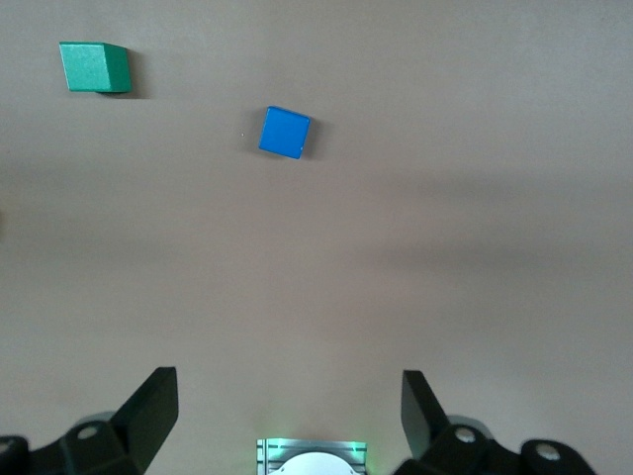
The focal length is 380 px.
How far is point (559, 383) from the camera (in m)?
0.624
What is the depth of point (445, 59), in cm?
45.4
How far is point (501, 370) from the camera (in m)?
0.615
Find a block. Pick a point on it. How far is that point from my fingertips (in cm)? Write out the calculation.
Where the fingertips would meet: pixel (293, 378), depth ≈ 16.4 cm
Block: pixel (95, 66), depth ≈ 41.1 cm
Ahead = object depth − fingertip depth = 41.1 − 16.4 = 24.7 cm
Right of the fingertips ≈ -23.2 cm
Down from the fingertips ≈ -24.7 cm
Straight-line distance = √(ahead² + right² + down²) = √(24.7² + (-23.2)² + (-24.7)²) = 41.9 cm
